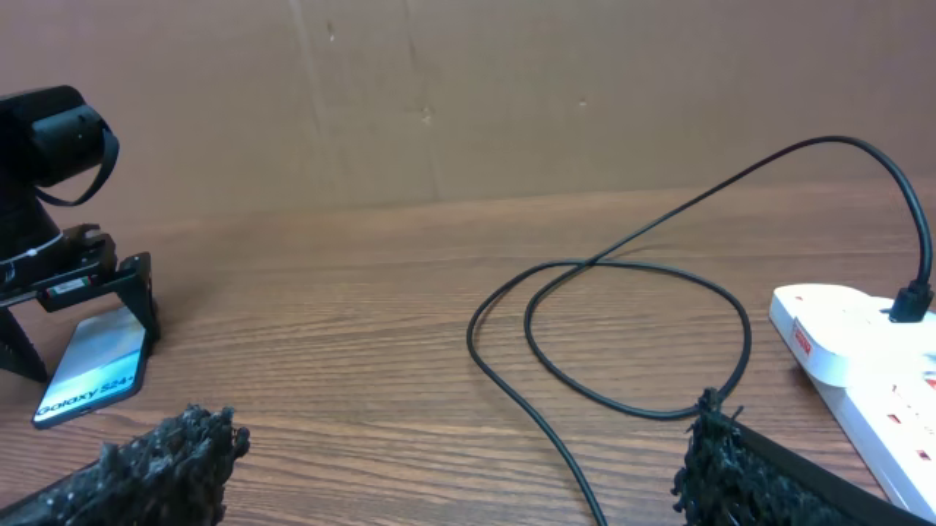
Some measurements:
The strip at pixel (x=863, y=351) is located 27.5cm from the end effector's fingertips.
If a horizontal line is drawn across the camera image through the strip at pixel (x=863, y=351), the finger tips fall below it.
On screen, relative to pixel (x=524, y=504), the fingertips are higher.
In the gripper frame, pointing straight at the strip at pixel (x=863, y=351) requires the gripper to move down.
